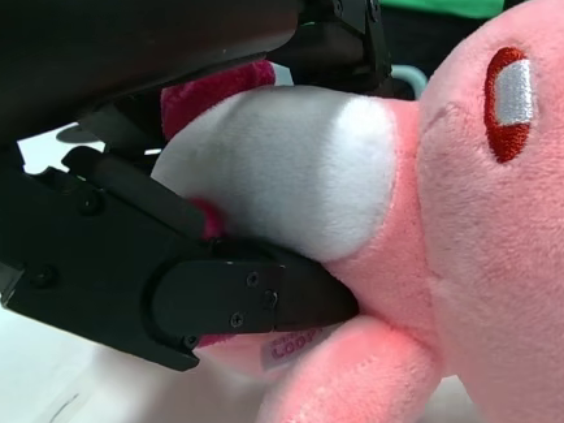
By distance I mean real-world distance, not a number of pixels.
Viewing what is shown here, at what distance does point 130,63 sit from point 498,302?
0.066m

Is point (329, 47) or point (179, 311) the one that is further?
point (329, 47)

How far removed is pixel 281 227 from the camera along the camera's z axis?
0.104 meters

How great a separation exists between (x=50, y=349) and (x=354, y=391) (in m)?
0.179

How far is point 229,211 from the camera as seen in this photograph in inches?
4.31

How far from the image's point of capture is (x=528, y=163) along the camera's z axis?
78mm

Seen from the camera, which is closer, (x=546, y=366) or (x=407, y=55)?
(x=546, y=366)

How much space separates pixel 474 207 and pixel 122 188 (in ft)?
0.191

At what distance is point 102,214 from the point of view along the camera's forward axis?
8.3 cm

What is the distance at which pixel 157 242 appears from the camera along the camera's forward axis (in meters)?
0.089

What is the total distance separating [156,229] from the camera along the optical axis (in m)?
0.089

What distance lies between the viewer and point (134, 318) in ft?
0.286

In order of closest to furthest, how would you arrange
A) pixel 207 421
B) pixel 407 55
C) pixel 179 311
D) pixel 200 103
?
pixel 179 311
pixel 200 103
pixel 207 421
pixel 407 55

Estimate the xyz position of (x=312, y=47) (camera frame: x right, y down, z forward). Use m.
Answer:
(0.008, -0.041, 0.127)

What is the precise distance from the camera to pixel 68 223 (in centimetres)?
8.0

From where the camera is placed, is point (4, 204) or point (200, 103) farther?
point (200, 103)

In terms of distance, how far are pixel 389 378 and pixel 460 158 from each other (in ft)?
0.142

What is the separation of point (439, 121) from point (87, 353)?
194 millimetres

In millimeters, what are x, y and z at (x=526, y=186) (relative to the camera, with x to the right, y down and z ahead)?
(38, -4, 78)

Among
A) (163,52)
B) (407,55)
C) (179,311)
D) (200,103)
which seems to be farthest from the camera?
(407,55)

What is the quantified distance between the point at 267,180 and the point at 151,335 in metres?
0.036

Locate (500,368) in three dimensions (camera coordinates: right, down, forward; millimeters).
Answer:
(35, 25, 83)

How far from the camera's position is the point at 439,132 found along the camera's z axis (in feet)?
0.301
